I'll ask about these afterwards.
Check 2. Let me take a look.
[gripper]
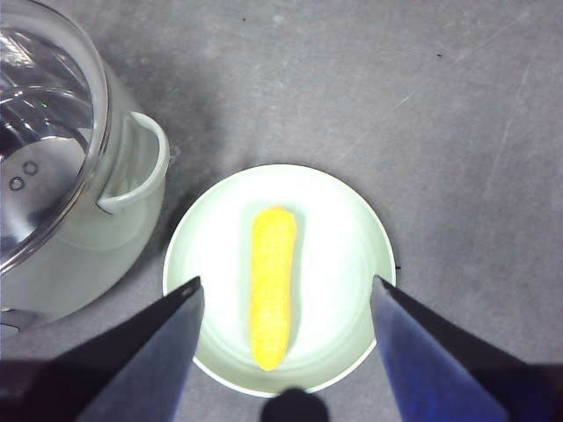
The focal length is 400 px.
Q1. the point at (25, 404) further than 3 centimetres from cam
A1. Yes

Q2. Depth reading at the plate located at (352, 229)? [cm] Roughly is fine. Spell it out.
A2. Thirty-seven centimetres

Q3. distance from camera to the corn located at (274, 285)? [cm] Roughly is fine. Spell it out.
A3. Thirty-two centimetres

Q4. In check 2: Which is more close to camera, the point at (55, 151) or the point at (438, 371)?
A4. The point at (438, 371)

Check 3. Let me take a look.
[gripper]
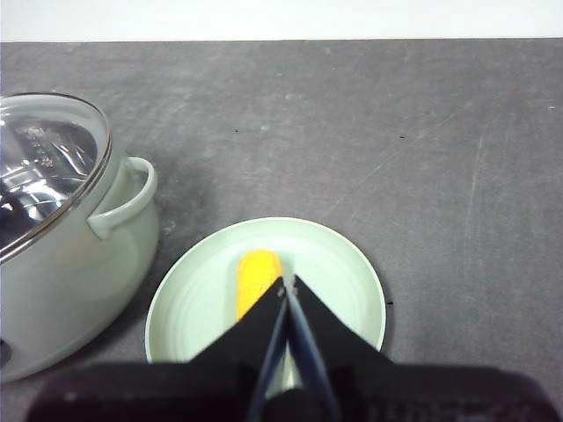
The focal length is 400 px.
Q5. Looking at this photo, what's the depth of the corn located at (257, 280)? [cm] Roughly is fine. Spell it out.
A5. Thirty-four centimetres

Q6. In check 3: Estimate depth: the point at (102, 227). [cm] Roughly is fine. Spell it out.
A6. Twenty-nine centimetres

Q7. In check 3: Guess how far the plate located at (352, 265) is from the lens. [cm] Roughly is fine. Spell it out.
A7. Thirty-six centimetres

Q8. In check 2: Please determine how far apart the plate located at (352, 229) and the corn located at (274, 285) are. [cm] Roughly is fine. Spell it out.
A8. Nine centimetres

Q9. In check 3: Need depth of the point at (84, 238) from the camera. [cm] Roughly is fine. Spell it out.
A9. Twenty-nine centimetres

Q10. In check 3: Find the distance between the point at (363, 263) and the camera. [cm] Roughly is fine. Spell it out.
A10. Thirty-five centimetres

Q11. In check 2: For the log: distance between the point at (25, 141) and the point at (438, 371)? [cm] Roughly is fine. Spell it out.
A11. Forty-three centimetres

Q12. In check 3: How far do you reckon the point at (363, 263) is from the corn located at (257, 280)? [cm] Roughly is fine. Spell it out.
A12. Ten centimetres

